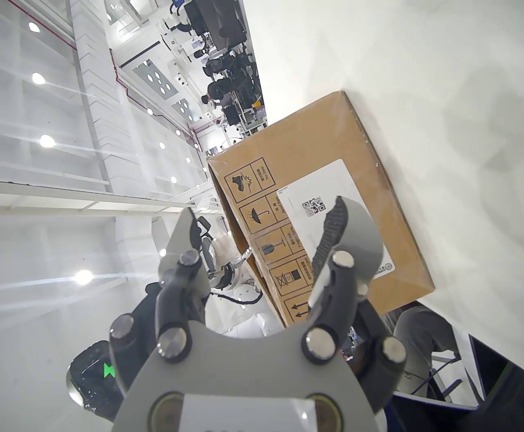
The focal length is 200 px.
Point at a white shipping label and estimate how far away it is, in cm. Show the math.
Location: (306, 200)
Endpoints: (292, 225), (358, 192)
Size in pixels = √((358 − 292)² + (225 − 192)²) = 74 px
Real size ≈ 7.4 cm
Distance = focal length × real size ÷ size in pixels = 200 × 7.4 ÷ 74 = 20.0 cm
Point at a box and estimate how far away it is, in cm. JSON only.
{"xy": [263, 179], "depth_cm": 20.7}
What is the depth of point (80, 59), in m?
4.350
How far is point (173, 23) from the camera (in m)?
3.218
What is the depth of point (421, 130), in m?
0.118
